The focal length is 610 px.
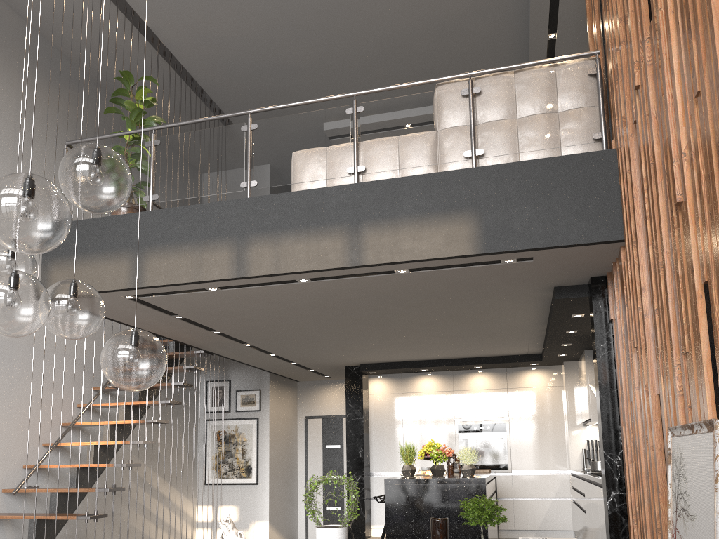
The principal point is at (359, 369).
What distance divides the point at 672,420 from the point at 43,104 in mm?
6915

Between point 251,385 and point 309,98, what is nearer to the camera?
point 309,98

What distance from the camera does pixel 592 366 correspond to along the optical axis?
23.4 feet

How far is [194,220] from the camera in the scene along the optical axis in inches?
181

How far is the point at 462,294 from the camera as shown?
5003 mm

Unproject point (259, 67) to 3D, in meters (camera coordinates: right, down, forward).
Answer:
(-1.19, -3.59, 7.30)

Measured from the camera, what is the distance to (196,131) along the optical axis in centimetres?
479

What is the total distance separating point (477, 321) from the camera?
19.7ft

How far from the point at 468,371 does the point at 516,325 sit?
2.43m

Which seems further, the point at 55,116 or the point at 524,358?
the point at 524,358

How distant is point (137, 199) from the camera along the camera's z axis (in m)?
4.85

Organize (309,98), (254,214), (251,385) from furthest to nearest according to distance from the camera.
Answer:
(251,385) > (309,98) > (254,214)

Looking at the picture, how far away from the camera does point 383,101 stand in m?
4.42

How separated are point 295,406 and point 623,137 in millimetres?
7460

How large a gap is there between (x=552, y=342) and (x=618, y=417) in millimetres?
2391

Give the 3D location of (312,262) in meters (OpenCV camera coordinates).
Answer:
(-0.33, -0.75, 4.30)

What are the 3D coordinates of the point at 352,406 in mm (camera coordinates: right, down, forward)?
(-94, 515, 8664)

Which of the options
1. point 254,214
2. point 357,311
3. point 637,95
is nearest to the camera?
point 637,95

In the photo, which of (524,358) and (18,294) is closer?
(18,294)

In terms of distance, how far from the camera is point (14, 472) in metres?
6.01

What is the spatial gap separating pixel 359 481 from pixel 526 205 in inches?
210

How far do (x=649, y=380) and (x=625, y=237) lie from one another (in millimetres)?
982

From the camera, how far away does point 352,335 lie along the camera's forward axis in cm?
661
